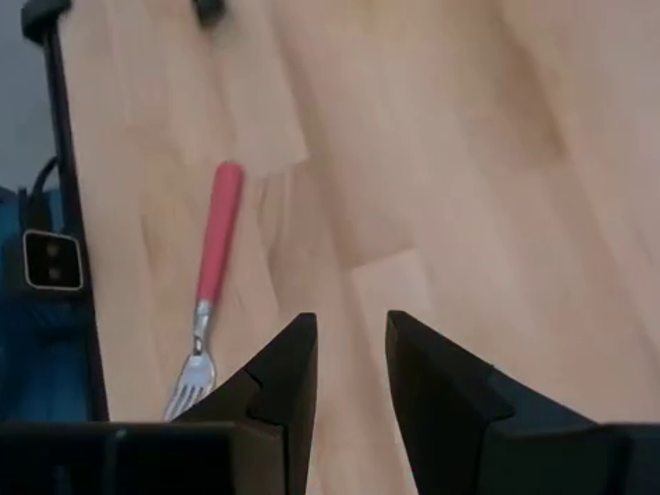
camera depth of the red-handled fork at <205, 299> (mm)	296
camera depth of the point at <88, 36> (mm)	388
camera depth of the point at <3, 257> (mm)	299
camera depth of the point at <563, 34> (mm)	256
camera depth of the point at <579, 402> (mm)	225
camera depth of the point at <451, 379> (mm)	71
